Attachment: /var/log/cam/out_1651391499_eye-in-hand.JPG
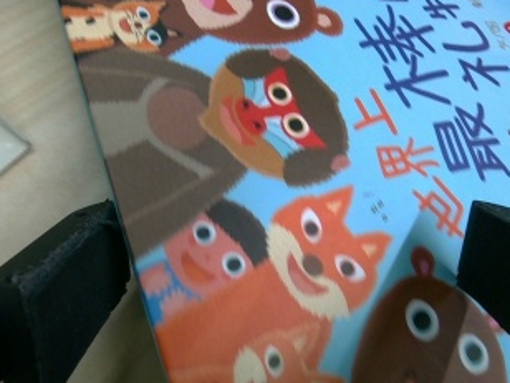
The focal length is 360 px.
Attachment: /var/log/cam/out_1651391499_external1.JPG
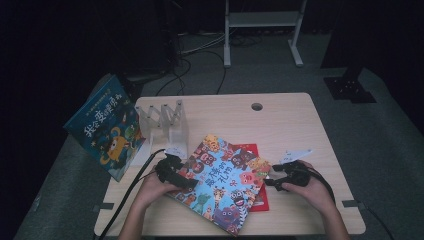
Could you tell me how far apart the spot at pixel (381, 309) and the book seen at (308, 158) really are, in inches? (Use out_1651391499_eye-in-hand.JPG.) 1.7 inches
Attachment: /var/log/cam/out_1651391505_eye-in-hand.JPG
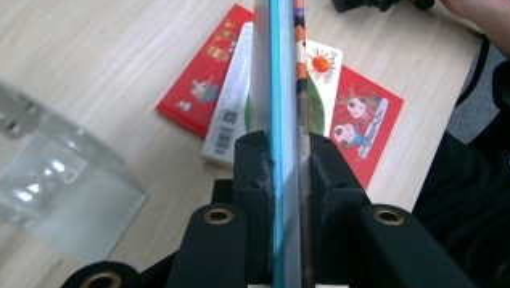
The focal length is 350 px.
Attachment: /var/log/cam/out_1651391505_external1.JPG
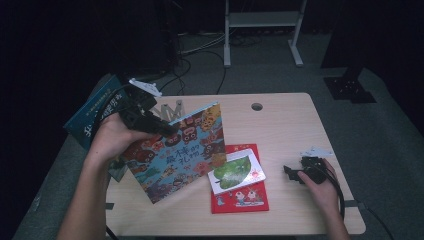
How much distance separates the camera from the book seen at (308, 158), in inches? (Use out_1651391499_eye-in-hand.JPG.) 3.8 inches
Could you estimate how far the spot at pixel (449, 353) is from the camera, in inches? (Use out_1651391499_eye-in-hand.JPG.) 3.4 inches
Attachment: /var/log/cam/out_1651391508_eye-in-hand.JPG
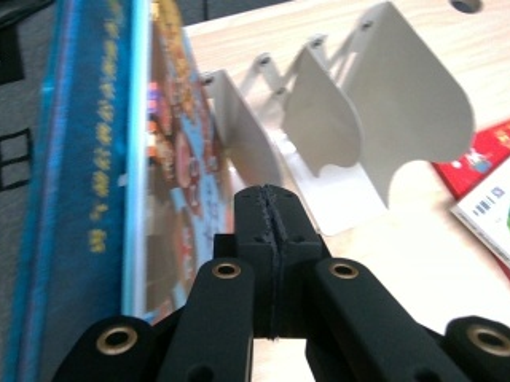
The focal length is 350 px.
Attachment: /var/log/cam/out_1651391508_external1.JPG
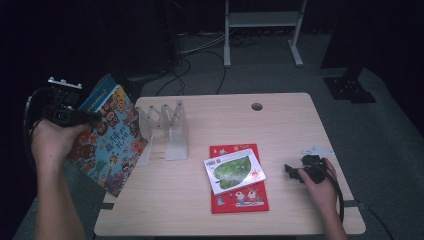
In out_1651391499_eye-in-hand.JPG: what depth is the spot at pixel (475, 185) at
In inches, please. 4.3 inches
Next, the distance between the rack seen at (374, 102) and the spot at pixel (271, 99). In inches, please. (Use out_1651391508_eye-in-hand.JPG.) 4.1 inches
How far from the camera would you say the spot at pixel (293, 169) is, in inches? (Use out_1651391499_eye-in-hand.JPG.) 3.8 inches
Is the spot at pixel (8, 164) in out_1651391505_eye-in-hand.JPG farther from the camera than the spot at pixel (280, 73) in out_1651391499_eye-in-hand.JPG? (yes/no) Yes
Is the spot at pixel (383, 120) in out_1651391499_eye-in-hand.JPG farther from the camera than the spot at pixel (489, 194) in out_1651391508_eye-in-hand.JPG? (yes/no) No
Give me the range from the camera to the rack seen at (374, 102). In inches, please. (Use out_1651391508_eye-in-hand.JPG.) 14.1 inches
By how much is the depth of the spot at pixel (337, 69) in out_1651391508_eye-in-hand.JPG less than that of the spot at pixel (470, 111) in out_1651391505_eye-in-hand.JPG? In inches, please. 37.3 inches
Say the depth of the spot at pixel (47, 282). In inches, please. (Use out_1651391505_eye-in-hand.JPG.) 12.6 inches
